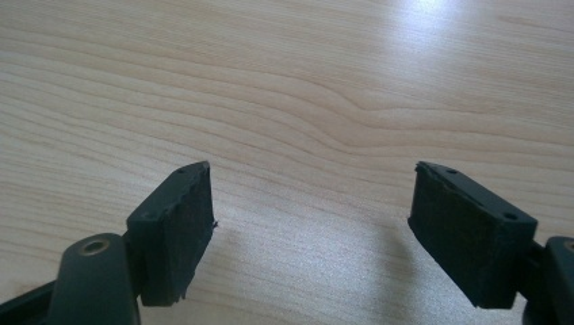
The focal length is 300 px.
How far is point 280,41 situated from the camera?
7.19 inches

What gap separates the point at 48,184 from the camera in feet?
0.422

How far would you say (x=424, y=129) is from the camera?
0.142 m

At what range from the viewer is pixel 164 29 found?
0.192m

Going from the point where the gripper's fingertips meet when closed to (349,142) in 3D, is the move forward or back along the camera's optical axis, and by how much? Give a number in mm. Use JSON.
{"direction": "forward", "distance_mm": 26}

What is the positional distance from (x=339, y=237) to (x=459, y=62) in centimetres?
12.9

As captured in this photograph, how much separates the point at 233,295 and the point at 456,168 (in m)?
0.107

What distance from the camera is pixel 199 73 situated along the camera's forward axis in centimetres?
16.7

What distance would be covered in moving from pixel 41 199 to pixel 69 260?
9.4 cm

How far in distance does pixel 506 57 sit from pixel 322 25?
11.1cm

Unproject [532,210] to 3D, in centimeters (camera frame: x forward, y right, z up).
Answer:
(11.8, 9.9, -2.0)

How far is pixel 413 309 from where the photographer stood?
0.324 feet

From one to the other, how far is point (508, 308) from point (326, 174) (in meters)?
0.075

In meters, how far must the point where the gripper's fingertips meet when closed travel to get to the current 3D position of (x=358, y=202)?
0.025

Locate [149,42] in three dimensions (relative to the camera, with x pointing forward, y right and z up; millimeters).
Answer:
(185, -86, 75)

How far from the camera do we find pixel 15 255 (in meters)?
0.112

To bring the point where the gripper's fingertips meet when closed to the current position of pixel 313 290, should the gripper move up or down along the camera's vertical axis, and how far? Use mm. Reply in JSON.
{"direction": "down", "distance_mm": 38}

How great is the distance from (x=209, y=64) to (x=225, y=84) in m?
0.021

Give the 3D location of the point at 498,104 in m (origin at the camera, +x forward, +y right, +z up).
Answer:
(0.150, 0.109, 0.029)

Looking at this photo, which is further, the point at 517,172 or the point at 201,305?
the point at 517,172

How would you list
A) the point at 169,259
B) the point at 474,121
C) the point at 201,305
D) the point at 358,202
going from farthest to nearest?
the point at 474,121 → the point at 358,202 → the point at 201,305 → the point at 169,259

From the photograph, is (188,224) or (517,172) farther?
(517,172)

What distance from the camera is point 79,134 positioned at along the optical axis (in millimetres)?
144

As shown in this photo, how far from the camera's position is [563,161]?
0.130m

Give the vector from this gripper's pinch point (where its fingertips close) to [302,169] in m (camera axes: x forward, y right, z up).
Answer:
(0.018, -0.002, 0.003)

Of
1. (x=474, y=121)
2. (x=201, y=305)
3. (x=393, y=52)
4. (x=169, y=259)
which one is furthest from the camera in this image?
(x=393, y=52)

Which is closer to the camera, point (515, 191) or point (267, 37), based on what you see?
point (515, 191)
